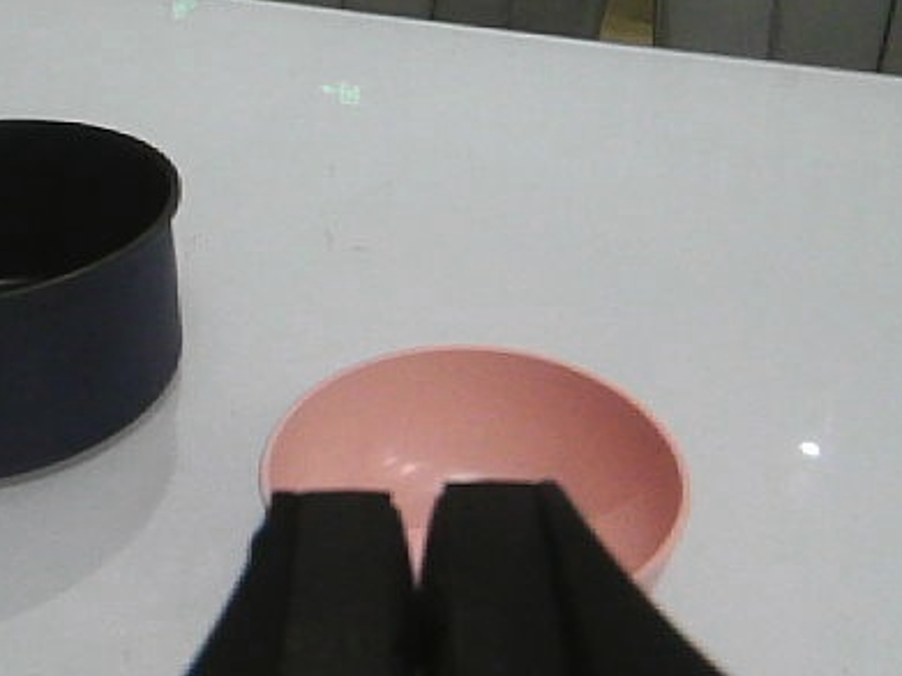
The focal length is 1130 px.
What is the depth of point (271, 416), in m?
0.48
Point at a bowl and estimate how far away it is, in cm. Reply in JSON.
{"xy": [404, 425], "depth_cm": 41.2}
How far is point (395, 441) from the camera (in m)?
0.41
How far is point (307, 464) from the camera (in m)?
0.38
